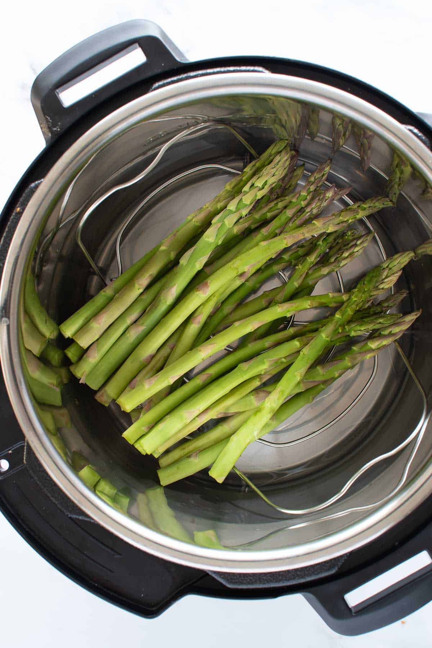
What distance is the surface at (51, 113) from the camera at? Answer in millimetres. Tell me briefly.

Maybe 272 millimetres.

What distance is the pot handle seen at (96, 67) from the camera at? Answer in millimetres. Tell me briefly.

Maybe 270 millimetres.

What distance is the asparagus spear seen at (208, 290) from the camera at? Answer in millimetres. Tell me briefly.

Maybe 320 millimetres.

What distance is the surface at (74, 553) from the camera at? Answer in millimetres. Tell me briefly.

Maybe 294 millimetres.

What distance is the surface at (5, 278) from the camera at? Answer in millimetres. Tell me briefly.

Maybe 269 millimetres.

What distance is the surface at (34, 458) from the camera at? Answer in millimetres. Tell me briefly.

Maybe 284 millimetres.

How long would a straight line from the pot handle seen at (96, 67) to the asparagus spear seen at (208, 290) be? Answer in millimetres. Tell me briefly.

About 123 millimetres apart.

